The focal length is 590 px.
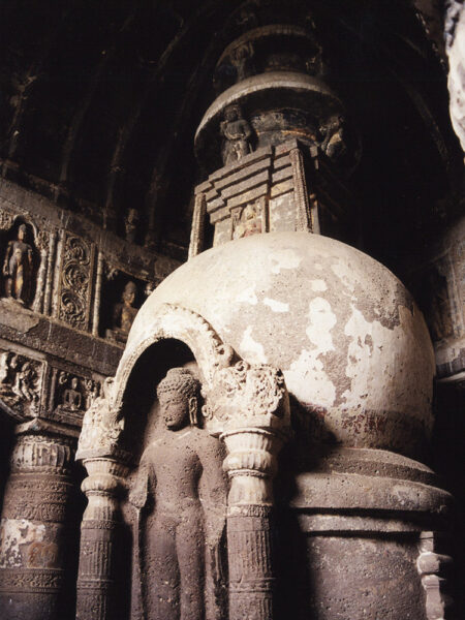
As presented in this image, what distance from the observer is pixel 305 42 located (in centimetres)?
679

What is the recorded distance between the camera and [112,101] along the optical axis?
784 centimetres

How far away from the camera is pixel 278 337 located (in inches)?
144

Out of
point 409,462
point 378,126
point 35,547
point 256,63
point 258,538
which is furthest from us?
point 378,126

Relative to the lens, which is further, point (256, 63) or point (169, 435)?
point (256, 63)

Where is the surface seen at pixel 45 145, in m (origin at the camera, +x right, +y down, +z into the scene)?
(-2.27, -2.01, 7.24)

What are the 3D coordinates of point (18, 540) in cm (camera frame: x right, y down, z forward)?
(-194, 209, 537)

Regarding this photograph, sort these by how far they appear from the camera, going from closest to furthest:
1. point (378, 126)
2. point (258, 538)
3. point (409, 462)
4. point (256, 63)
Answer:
point (258, 538) < point (409, 462) < point (256, 63) < point (378, 126)

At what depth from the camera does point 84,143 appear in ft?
24.9

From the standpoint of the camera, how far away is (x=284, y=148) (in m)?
5.40

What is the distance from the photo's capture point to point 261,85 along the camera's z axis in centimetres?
596

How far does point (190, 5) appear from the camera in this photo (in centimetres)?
782

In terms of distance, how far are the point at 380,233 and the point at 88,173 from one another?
387 centimetres

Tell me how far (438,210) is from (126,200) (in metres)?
3.97

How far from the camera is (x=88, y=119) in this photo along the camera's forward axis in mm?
7582

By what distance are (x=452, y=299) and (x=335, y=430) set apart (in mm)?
3539

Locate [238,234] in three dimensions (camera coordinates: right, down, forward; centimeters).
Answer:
(5, -68, 534)

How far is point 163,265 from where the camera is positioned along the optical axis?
25.7ft

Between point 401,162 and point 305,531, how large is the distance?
5.88 m

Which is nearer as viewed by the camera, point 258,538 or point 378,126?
point 258,538

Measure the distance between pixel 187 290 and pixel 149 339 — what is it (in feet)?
1.61

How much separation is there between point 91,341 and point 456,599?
454 cm

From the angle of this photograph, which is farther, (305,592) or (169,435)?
(169,435)
